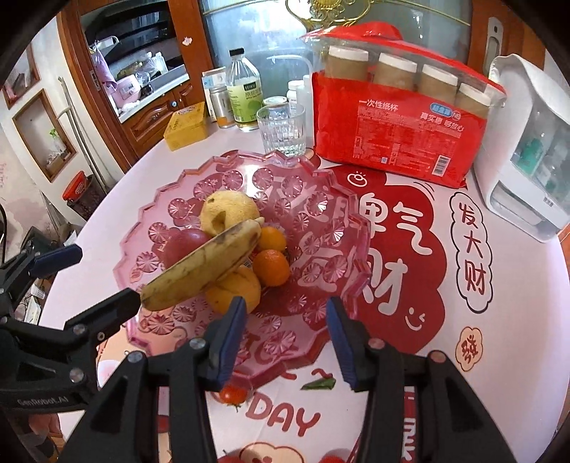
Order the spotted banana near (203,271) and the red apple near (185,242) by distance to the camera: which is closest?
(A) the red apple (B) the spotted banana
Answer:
(B) the spotted banana
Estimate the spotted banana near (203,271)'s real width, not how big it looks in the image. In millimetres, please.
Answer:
30 millimetres
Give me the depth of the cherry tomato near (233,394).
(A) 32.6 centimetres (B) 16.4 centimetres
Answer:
(B) 16.4 centimetres
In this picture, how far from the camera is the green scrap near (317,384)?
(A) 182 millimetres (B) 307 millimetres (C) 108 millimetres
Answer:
(A) 182 millimetres
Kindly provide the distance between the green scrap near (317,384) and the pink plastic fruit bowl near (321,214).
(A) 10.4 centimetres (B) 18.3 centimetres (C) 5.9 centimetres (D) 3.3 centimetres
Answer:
(B) 18.3 centimetres
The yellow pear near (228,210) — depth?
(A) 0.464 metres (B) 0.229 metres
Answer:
(B) 0.229 metres
